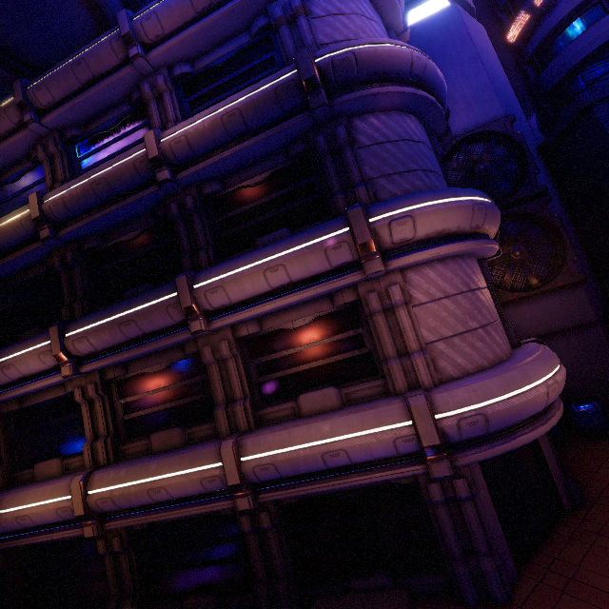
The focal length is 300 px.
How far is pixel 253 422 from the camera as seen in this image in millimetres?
8484

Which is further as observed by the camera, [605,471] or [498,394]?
[605,471]

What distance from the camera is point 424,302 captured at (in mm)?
7883

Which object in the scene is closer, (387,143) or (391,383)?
(391,383)

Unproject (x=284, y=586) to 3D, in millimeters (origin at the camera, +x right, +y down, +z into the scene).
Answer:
(-501, 7242, 7816)

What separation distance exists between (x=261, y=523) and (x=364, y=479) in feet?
10.6

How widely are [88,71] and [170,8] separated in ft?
11.9

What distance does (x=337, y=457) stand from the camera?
707cm

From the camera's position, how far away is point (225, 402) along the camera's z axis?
881cm

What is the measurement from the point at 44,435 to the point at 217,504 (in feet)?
25.5

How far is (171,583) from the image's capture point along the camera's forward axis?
30.3 feet

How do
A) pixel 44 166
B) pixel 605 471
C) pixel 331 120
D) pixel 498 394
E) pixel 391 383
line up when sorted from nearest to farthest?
pixel 498 394, pixel 391 383, pixel 331 120, pixel 605 471, pixel 44 166

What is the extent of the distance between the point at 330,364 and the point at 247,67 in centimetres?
999

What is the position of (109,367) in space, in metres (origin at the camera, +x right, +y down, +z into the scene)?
(-6.48, 2.11, 10.13)

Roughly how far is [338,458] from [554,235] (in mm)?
13952

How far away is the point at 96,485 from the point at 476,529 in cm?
1005

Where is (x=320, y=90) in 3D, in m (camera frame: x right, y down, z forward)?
(0.41, -5.64, 8.04)

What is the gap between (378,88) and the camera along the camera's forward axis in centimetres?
822

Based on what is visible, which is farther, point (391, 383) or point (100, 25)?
point (100, 25)

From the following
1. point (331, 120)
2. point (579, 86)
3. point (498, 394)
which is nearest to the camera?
point (498, 394)

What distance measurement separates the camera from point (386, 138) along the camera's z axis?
8.73 m

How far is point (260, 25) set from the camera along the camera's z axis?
974 centimetres

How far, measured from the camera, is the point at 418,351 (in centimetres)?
754
